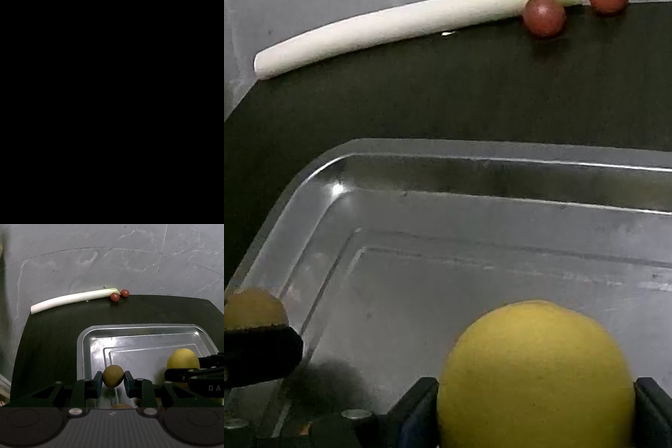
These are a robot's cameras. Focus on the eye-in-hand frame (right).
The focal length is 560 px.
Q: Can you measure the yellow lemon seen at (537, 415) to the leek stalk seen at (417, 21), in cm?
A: Around 29.7 centimeters
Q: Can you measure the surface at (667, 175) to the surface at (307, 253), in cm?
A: Around 16.5 centimeters
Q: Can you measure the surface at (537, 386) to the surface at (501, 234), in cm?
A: Around 11.3 centimeters
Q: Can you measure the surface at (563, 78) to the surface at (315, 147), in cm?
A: Around 14.7 centimeters
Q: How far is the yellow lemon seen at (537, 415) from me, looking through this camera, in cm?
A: Around 11.6 centimeters
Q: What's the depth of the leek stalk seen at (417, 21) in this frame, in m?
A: Around 0.353 meters
